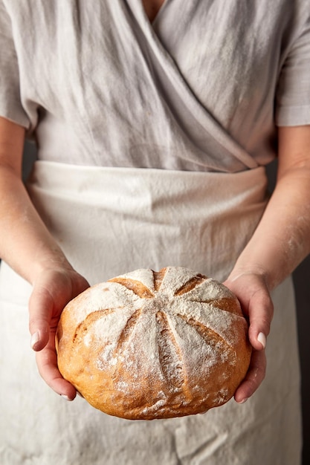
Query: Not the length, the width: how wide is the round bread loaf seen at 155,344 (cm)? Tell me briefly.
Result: The width of the round bread loaf seen at 155,344 is 21.5 cm.
